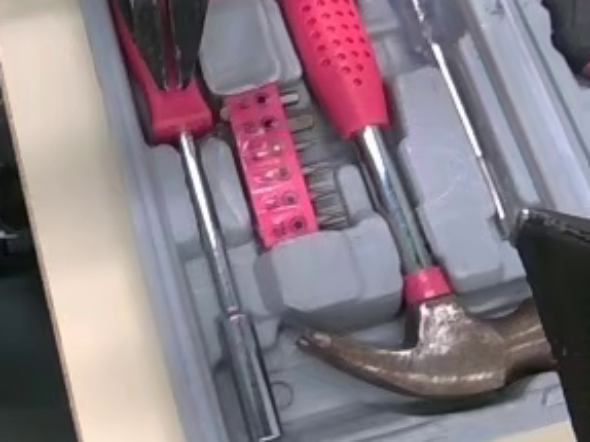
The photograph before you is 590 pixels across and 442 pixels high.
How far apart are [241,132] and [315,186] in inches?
1.03

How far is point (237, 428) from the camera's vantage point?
8.47 inches

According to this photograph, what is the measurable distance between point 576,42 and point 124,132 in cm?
13.5

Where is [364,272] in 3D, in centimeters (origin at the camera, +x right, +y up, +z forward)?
(1.8, -1.4, 22.2)

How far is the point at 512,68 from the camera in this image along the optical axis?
0.24 metres

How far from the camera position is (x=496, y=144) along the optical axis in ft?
0.77

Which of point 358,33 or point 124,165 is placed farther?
point 358,33

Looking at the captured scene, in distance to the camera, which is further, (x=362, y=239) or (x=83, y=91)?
(x=83, y=91)

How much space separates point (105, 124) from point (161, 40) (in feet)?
0.15

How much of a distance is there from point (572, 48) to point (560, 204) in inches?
2.01

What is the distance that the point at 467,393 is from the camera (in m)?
0.21

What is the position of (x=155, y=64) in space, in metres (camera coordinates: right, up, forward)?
(-0.038, 0.042, 0.215)

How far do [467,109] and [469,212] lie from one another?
0.03m

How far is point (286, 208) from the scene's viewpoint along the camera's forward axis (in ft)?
0.74

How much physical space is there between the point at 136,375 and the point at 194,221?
4.7 cm

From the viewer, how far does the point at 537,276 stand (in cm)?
10.5

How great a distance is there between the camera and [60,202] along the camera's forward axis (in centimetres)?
23.9

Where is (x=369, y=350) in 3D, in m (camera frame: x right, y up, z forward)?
(0.018, -0.033, 0.213)

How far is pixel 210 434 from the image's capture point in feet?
0.66

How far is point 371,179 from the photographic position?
233 mm
